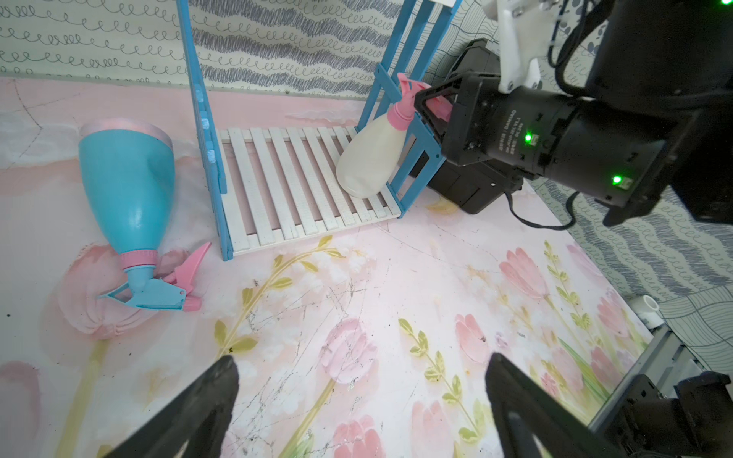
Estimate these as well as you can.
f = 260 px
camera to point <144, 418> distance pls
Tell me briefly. 23.1 centimetres.
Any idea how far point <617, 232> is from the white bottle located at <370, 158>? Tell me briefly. Just about 66.9 centimetres.
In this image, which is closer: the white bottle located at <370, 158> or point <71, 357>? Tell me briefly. Point <71, 357>.
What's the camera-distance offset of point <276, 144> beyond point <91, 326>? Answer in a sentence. It's 18.5 centimetres farther away.
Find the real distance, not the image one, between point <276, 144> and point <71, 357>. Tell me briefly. 33.6 centimetres or so.
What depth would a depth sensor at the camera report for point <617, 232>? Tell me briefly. Close to 62.5 centimetres.
